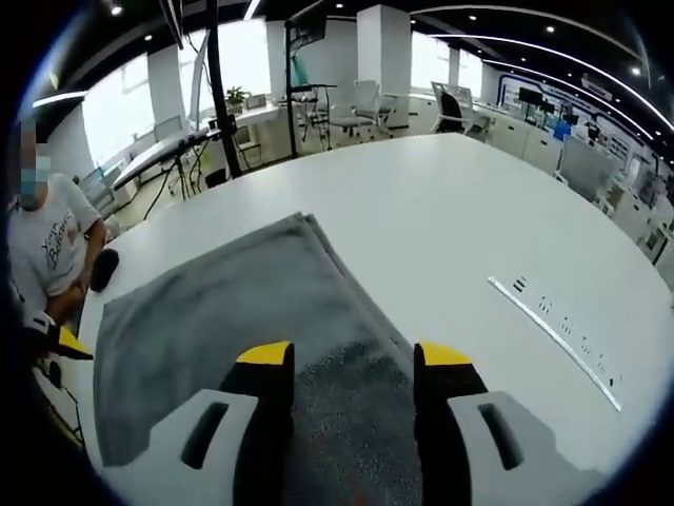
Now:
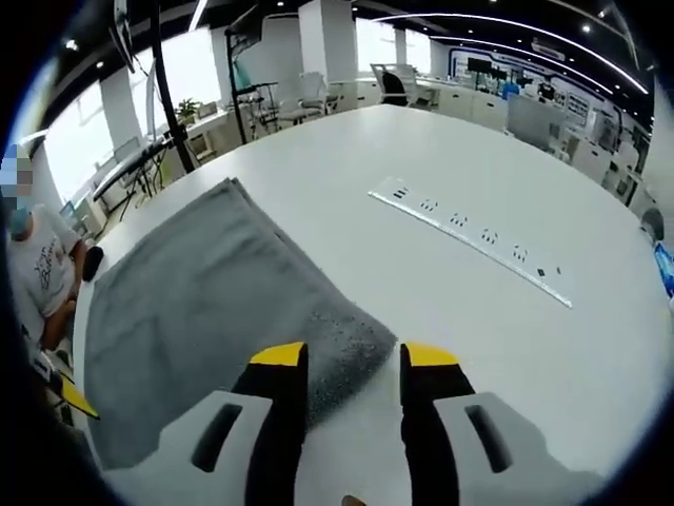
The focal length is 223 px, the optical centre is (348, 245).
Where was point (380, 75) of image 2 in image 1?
[439, 95]
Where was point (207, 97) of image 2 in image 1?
[257, 88]
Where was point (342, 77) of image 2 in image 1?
[396, 90]
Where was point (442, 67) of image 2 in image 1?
[492, 93]
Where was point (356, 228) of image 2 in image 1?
[482, 337]
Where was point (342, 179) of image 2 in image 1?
[453, 249]
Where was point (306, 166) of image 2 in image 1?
[401, 213]
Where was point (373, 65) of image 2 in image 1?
[433, 84]
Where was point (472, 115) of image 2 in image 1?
[524, 151]
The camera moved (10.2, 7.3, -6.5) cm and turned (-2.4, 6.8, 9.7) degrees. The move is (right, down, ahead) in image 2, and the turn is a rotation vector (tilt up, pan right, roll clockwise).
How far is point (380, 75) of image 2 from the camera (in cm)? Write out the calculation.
In image 1: (439, 95)
Lens distortion: too large to triangulate
Depth by eye ≈ 175.8 cm
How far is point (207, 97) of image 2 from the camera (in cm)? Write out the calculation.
In image 1: (257, 88)
Lens distortion: too large to triangulate
Depth by eye ≈ 284.7 cm
